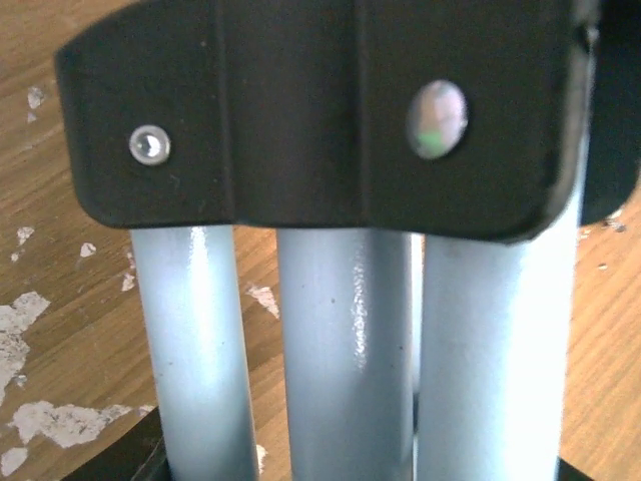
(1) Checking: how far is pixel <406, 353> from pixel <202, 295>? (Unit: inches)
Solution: About 1.3 inches
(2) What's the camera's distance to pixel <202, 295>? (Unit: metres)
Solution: About 0.063 metres
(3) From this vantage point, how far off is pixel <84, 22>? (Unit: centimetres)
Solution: About 13.0 centimetres
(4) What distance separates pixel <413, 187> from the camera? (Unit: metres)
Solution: About 0.048 metres
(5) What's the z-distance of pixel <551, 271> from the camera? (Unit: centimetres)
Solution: About 4.8 centimetres
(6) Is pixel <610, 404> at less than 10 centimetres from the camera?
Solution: Nope
